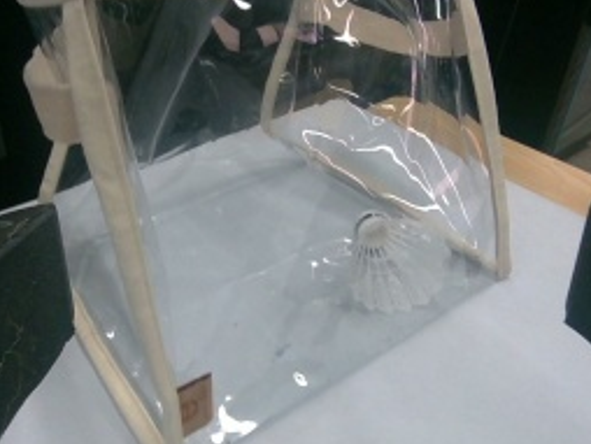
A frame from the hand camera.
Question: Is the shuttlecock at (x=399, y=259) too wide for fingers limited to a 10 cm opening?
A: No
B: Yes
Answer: A

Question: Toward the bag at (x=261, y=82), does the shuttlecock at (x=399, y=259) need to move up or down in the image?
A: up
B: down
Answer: A

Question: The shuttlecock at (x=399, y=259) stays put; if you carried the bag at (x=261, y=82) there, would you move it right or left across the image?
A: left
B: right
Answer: B

